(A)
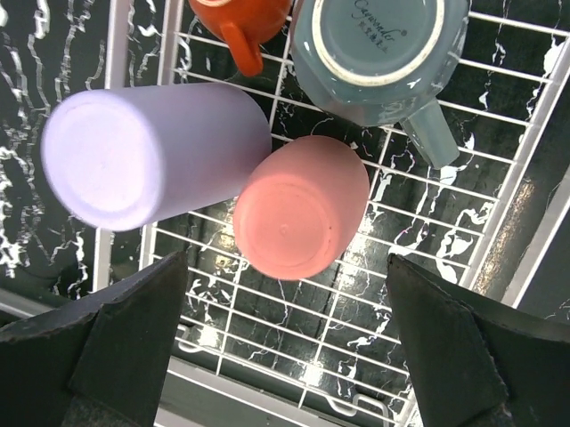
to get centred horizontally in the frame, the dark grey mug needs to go left.
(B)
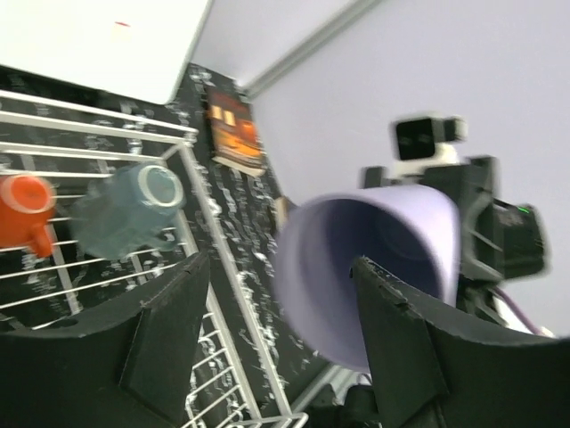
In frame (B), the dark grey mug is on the left.
